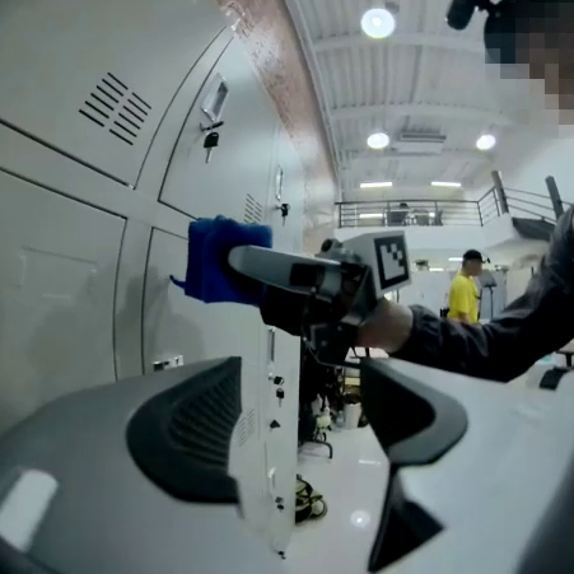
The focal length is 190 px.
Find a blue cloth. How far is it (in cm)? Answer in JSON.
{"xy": [211, 281], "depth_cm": 14.8}
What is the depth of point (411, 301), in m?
3.316
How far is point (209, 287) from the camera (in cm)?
14.7
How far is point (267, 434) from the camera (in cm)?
39.4
